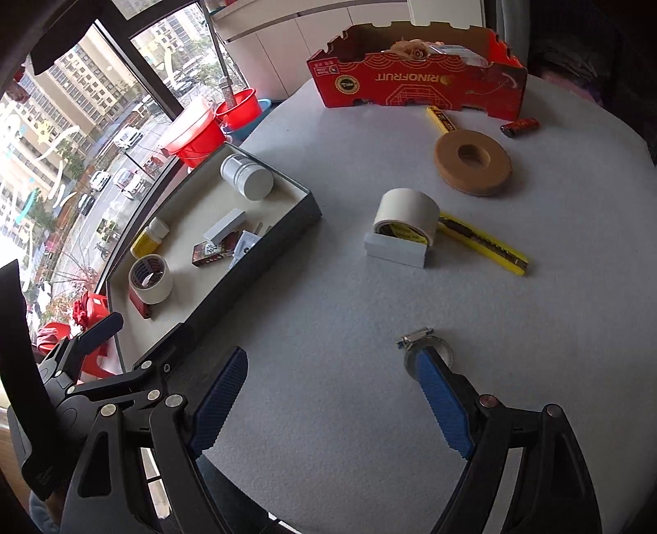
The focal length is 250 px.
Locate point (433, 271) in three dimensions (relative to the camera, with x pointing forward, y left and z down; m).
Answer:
(0.192, -0.082, -0.007)

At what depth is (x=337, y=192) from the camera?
0.251m

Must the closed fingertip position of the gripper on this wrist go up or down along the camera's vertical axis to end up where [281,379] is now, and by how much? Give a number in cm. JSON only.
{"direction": "down", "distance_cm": 4.5}

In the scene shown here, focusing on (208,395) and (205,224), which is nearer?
(208,395)

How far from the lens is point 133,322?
270 mm

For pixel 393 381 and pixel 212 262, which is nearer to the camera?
pixel 393 381

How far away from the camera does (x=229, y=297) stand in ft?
0.731

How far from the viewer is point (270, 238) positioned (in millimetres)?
214

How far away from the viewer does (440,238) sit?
20.0 centimetres

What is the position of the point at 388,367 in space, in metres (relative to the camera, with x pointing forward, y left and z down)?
(0.175, -0.042, 0.064)

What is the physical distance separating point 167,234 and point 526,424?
41.4 cm

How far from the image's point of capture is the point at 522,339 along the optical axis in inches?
5.92

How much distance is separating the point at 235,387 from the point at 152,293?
0.677 ft

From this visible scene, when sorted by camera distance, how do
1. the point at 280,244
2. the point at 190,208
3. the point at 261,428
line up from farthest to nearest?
1. the point at 190,208
2. the point at 280,244
3. the point at 261,428

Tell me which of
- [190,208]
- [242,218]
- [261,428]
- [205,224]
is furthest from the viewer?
[190,208]

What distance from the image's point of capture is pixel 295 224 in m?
0.225

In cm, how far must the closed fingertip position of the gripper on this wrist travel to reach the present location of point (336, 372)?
6.5

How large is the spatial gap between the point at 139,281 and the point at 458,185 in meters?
0.365

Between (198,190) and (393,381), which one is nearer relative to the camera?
(393,381)

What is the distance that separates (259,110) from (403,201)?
1.538 meters

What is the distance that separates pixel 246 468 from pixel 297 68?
5.254 ft

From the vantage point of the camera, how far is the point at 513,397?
137 millimetres

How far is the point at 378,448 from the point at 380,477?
0.085 feet

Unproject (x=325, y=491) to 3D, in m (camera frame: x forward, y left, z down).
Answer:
(0.148, 0.004, 0.165)

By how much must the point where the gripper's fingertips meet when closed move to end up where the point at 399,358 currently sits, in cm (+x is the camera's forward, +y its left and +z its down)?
(4.7, -4.9, 2.1)

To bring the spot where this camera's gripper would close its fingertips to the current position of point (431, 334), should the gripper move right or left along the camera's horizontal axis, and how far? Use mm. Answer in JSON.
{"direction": "right", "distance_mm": 73}

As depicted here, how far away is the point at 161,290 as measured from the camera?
23.8 cm
